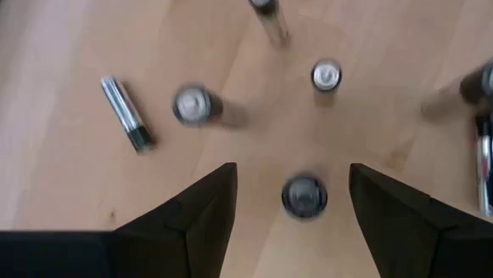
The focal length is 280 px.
Query: In this wrist-camera image, is the silvery battery @ (327, 70) closer to the camera than the small battery @ (127, 113) or farther from it?
Result: closer
Query: In this view, is the small battery @ (127, 113) located to the right of the fingertips?
Result: no
Query: Left or right: which way does the silvery battery @ (327, 70) travel to reach the small battery @ (127, 113) in this shot?
Result: left
